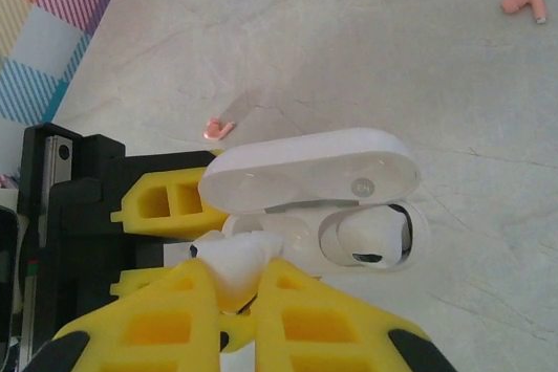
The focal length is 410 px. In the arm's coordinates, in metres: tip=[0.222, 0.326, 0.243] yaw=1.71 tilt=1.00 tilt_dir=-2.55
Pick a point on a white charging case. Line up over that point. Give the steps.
White charging case: at (292, 187)
Going straight down, the gripper lands at: (433, 295)
Error right in the picture ≈ 0.006 m, after correcting for the viewing angle (in raw pixels, the point is left of the landing spot)
Error up in the picture ≈ 0.026 m
Picture right, in the arm's axes = (cos(yaw), sin(yaw)) = (cos(1.71), sin(1.71)) = (-0.139, 0.990)
Picture up, in the arm's axes = (-sin(yaw), cos(yaw)) = (-0.990, -0.139)
Move = error right × picture right + error up × picture up = 0.006 × (-0.139, 0.990) + 0.026 × (-0.990, -0.139) = (-0.027, 0.002) m
Goal = tip + move = (0.222, 0.326) + (-0.027, 0.002) = (0.195, 0.328) m
Distance to move = √((-0.027)² + 0.002²) = 0.027 m
Lined up before the move (within 0.02 m)? 0.027 ≥ 0.02, so no
